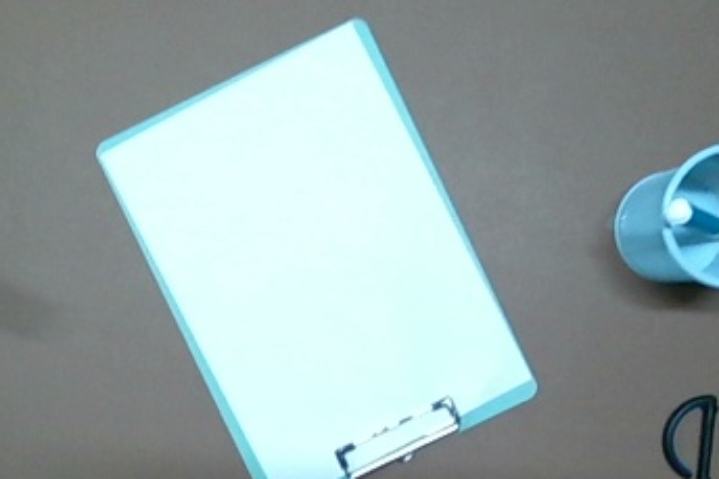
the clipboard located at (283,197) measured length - 30.7 centimetres
